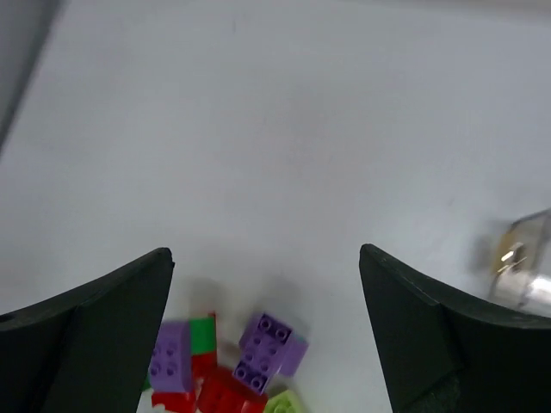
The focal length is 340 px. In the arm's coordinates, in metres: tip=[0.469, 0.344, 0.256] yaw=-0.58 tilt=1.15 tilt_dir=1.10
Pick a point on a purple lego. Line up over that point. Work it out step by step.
Purple lego: at (170, 360)
Spot straight below the gripper: (321, 280)
Error right in the picture ≈ -0.126 m
Error up in the picture ≈ -0.071 m
Picture right, in the arm's axes = (cos(yaw), sin(yaw)) = (cos(-0.58), sin(-0.58)) = (0.836, -0.548)
Picture up, in the arm's axes = (-sin(yaw), cos(yaw)) = (0.548, 0.836)
Move = error right × picture right + error up × picture up = -0.126 × (0.836, -0.548) + (-0.071) × (0.548, 0.836) = (-0.144, 0.010) m
New position = tip + move = (0.469, 0.344) + (-0.144, 0.010) = (0.325, 0.354) m
Length of the move = √((-0.144)² + 0.010²) = 0.144 m
Lined up before the move (within 0.02 m)? 0.144 ≥ 0.02, so no
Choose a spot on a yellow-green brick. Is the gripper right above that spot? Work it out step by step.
Yellow-green brick: at (286, 402)
Spot straight below the gripper: (321, 280)
Error right in the picture ≈ -0.038 m
Error up in the picture ≈ -0.114 m
Picture right, in the arm's axes = (cos(yaw), sin(yaw)) = (cos(-0.58), sin(-0.58)) = (0.836, -0.548)
Picture up, in the arm's axes = (-sin(yaw), cos(yaw)) = (0.548, 0.836)
Move = error right × picture right + error up × picture up = -0.038 × (0.836, -0.548) + (-0.114) × (0.548, 0.836) = (-0.094, -0.074) m
New position = tip + move = (0.469, 0.344) + (-0.094, -0.074) = (0.375, 0.270) m
Length of the move = √((-0.094)² + (-0.074)²) = 0.120 m
Lined up (within 0.02 m)? 0.120 ≥ 0.02, so no
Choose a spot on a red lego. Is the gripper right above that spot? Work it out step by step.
Red lego: at (225, 395)
Spot straight below the gripper: (321, 280)
Error right in the picture ≈ -0.087 m
Error up in the picture ≈ -0.103 m
Picture right, in the arm's axes = (cos(yaw), sin(yaw)) = (cos(-0.58), sin(-0.58)) = (0.836, -0.548)
Picture up, in the arm's axes = (-sin(yaw), cos(yaw)) = (0.548, 0.836)
Move = error right × picture right + error up × picture up = -0.087 × (0.836, -0.548) + (-0.103) × (0.548, 0.836) = (-0.129, -0.038) m
New position = tip + move = (0.469, 0.344) + (-0.129, -0.038) = (0.340, 0.306) m
Length of the move = √((-0.129)² + (-0.038)²) = 0.134 m
Lined up (within 0.02 m)? 0.134 ≥ 0.02, so no
